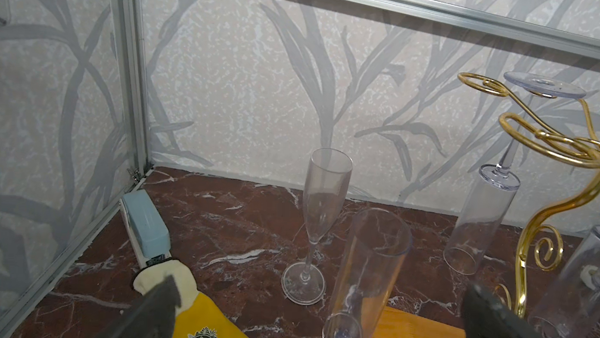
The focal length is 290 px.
**Question:** Please say if the stem at [306, 271] is on the left or right of the tool.
**Answer:** Left.

**Question:** how far in front of the tool tip is the stem at [306, 271], along the approach
No need to be exact.
**Answer:** 0.25 m.

